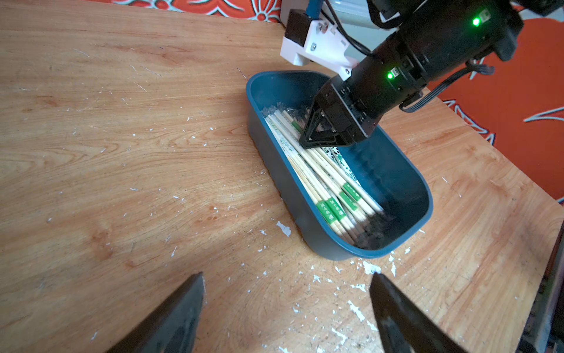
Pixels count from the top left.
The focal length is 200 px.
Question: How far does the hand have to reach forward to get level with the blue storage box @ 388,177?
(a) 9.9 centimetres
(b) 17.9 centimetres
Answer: (b) 17.9 centimetres

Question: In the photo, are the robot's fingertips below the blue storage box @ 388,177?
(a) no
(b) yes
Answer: (b) yes

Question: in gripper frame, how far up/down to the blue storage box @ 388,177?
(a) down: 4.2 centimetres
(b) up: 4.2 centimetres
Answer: (a) down: 4.2 centimetres

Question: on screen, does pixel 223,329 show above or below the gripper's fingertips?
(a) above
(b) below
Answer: (b) below

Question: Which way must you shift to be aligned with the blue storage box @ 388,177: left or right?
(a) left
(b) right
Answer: (b) right

